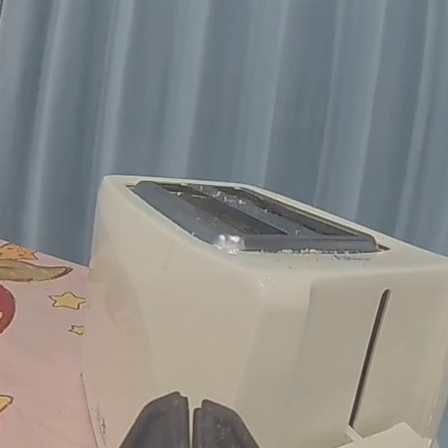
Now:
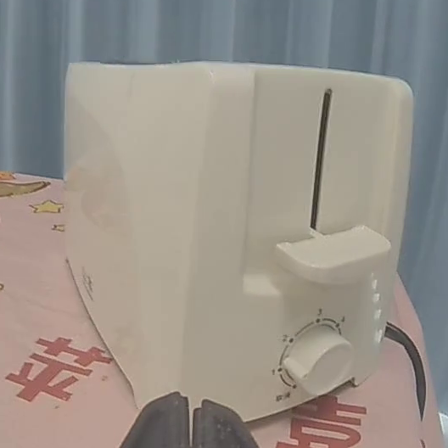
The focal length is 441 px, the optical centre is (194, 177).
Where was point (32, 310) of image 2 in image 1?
[41, 434]
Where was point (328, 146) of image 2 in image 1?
[379, 345]
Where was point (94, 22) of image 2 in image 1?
[133, 96]
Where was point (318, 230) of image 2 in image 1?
[356, 429]
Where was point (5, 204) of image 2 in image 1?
[24, 291]
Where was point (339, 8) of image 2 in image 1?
[380, 104]
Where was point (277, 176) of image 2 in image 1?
[321, 385]
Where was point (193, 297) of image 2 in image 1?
out of view
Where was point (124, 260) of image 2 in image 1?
hidden
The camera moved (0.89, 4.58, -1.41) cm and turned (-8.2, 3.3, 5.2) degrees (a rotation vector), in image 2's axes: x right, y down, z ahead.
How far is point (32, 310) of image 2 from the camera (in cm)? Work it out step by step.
In image 1: (41, 434)
Lens distortion: too large to triangulate
Depth by eye ≈ 27.2 cm
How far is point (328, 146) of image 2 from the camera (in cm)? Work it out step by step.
In image 1: (379, 345)
Lens distortion: too large to triangulate
Depth by eye ≈ 17.3 cm
